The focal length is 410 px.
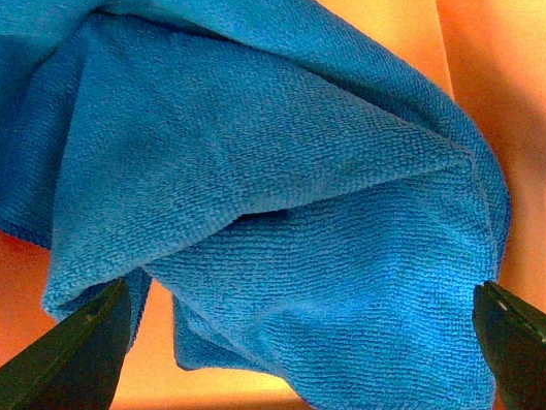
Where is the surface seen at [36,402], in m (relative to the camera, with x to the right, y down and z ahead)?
(-0.038, 0.031, 0.064)

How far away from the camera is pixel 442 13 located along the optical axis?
192mm

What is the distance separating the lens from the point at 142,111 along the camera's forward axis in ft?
0.496

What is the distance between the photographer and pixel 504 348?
0.293 feet

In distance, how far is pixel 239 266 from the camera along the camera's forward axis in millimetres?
125

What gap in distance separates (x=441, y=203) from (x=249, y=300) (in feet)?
0.227

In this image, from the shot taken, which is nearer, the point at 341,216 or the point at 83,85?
the point at 341,216

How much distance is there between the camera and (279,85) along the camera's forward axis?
13.6cm

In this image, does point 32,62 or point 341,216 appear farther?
point 32,62

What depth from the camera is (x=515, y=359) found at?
86 millimetres

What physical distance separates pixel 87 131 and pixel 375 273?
0.387ft

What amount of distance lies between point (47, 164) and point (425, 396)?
17.4cm

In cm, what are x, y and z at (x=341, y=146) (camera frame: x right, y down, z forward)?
(2.0, -1.7, 12.1)

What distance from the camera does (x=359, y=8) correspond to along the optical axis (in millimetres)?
203

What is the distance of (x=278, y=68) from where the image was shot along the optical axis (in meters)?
0.140

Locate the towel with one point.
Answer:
[273,207]

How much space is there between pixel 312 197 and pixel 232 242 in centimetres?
2.7

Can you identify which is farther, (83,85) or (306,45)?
(83,85)
